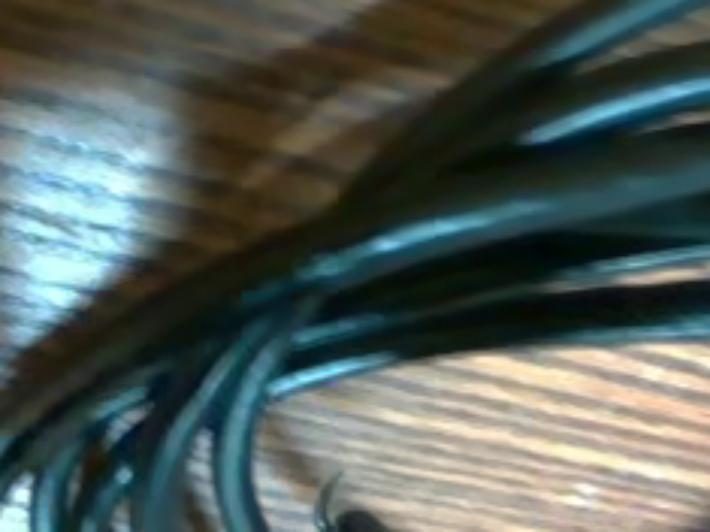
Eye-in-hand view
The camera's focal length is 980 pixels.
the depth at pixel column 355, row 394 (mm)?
109 mm
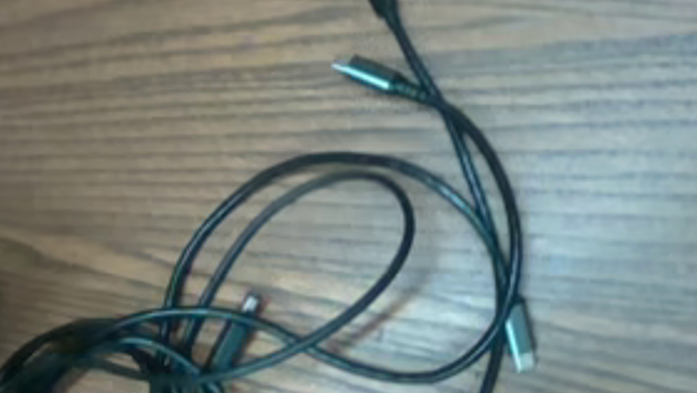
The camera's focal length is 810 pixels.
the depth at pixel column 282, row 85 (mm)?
365 mm
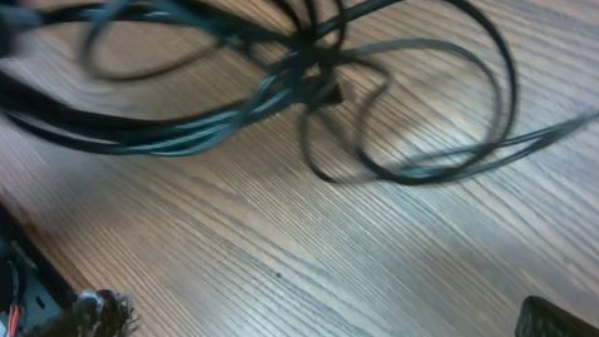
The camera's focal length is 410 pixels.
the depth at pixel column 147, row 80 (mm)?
421 mm
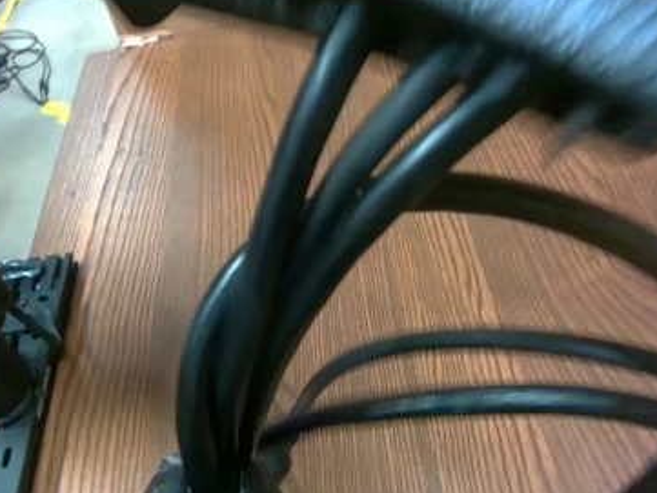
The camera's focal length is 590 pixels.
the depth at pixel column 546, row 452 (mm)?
412 mm
